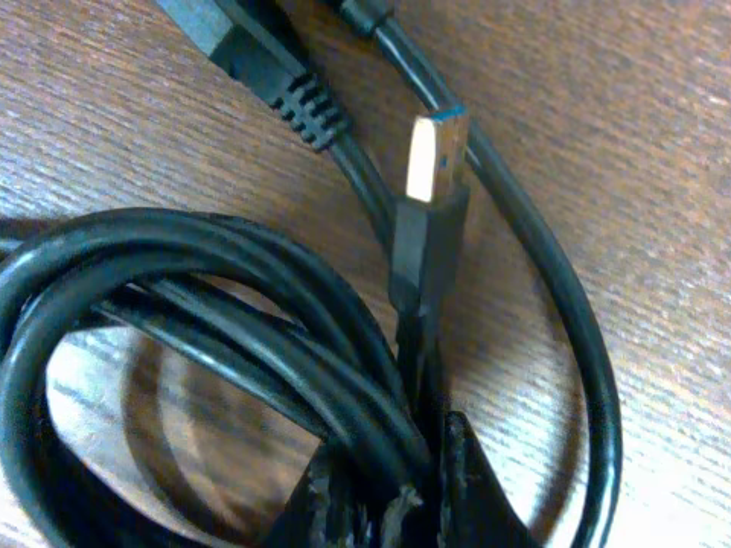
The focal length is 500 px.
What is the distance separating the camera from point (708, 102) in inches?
3.45

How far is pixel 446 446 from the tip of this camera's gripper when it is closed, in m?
0.023

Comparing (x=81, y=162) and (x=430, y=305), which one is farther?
(x=81, y=162)

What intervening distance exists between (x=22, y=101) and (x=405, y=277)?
0.292 ft

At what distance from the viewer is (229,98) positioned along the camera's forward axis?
0.100 metres

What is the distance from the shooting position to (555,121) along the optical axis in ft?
0.301

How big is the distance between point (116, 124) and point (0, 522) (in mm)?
93

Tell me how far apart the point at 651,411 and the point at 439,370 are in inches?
1.77

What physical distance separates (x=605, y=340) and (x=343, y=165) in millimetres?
62

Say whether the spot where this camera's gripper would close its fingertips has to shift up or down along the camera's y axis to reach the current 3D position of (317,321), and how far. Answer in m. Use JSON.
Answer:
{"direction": "up", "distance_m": 0.027}

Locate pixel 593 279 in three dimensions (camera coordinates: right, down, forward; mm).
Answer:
(45, 1, 94)

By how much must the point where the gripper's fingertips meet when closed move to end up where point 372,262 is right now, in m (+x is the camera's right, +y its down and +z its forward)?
(-0.006, -0.037, 0.005)

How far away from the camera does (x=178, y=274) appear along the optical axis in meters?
0.082

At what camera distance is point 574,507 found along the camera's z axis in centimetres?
9.9

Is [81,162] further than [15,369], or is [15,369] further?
[81,162]

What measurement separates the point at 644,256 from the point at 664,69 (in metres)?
0.035

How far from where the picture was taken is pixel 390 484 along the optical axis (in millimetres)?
70

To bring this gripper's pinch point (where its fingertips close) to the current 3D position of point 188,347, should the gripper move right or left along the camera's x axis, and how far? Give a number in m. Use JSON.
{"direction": "left", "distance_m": 0.036}

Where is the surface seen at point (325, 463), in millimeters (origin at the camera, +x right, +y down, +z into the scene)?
(-6, 28, 73)

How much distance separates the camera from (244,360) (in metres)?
0.082

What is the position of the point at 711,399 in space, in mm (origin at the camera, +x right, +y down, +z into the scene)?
(69, 25, 93)

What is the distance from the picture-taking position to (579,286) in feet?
0.303

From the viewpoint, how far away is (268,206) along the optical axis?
10.1 centimetres

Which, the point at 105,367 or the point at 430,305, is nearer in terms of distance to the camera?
the point at 430,305

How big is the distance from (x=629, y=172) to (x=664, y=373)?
4.0 centimetres
